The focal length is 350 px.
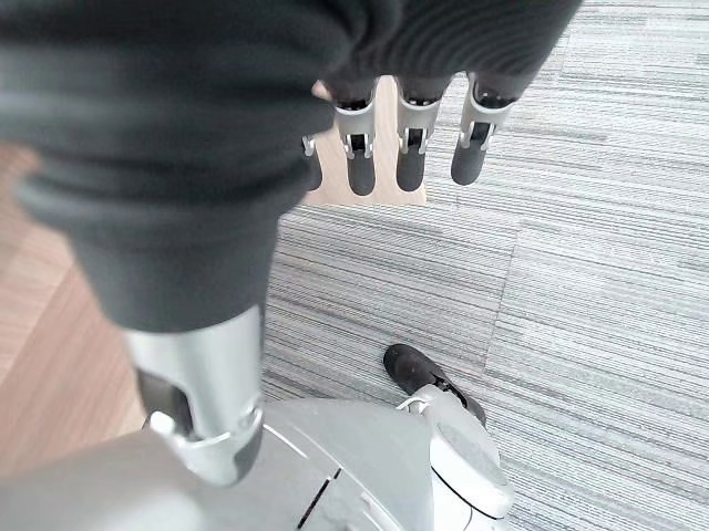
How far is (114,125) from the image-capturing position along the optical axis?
0.04 m

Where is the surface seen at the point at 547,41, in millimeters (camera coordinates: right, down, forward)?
(46, -52, 76)

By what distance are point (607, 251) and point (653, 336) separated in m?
0.14

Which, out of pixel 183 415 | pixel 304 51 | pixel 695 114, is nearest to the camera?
pixel 304 51

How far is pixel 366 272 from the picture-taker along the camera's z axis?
2.126ft

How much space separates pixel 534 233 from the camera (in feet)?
1.96

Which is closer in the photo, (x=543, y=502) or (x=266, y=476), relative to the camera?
(x=266, y=476)

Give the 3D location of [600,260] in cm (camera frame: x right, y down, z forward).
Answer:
(41.5, -3.5, 55.4)

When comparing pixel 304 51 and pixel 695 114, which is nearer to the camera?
pixel 304 51

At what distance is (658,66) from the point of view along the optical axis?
2.116 ft

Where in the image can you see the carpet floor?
[598,242]

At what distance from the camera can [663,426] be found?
0.46 metres

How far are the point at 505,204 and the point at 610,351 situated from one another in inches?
11.30

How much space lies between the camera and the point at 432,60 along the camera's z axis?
0.08m

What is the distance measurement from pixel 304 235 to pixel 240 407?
66.0cm

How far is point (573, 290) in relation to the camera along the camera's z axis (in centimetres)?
55.0

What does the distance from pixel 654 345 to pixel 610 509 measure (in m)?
0.23

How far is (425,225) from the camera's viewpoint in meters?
0.66
